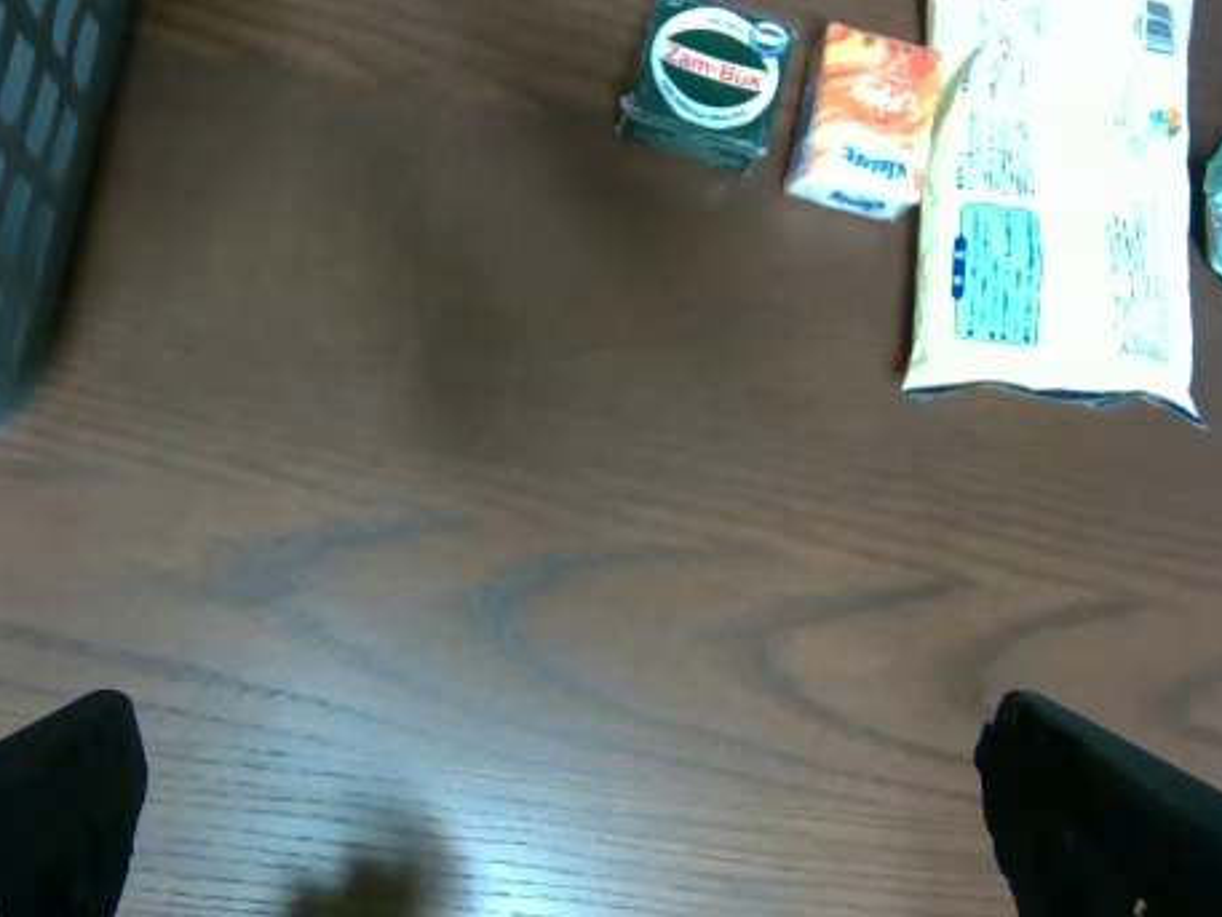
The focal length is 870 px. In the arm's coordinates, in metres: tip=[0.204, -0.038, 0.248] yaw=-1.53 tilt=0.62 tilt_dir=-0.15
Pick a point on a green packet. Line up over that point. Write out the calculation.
Green packet: at (699, 105)
Going straight down, the gripper lands at: (465, 619)
Gap right in the picture ~ 0.091 m
Gap up in the picture ~ 0.210 m
Picture right, in the arm's axes = (cos(yaw), sin(yaw)) = (cos(-1.53), sin(-1.53)) = (0.041, -0.999)
Picture up, in the arm's axes = (-sin(yaw), cos(yaw)) = (0.999, 0.041)
Move = gap right * picture right + gap up * picture up = 0.091 * (0.041, -0.999) + 0.210 * (0.999, 0.041) = (0.214, -0.082) m
Goal = tip + move = (0.204, -0.038) + (0.214, -0.082) = (0.418, -0.120) m
Length of the move = sqrt(0.214**2 + (-0.082)**2) = 0.229 m
Lined up before moving (within 0.02 m)? 0.229 >= 0.02, so no
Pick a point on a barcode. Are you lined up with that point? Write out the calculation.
Barcode: at (1156, 17)
Going straight down, the gripper lands at: (465, 619)
Gap right in the picture ~ 0.294 m
Gap up in the picture ~ 0.261 m
Picture right, in the arm's axes = (cos(yaw), sin(yaw)) = (cos(-1.53), sin(-1.53)) = (0.041, -0.999)
Picture up, in the arm's axes = (-sin(yaw), cos(yaw)) = (0.999, 0.041)
Move = gap right * picture right + gap up * picture up = 0.294 * (0.041, -0.999) + 0.261 * (0.999, 0.041) = (0.273, -0.283) m
Goal = tip + move = (0.204, -0.038) + (0.273, -0.283) = (0.477, -0.321) m
Length of the move = sqrt(0.273**2 + (-0.283)**2) = 0.393 m
Lined up (within 0.02 m)? 0.393 >= 0.02, so no
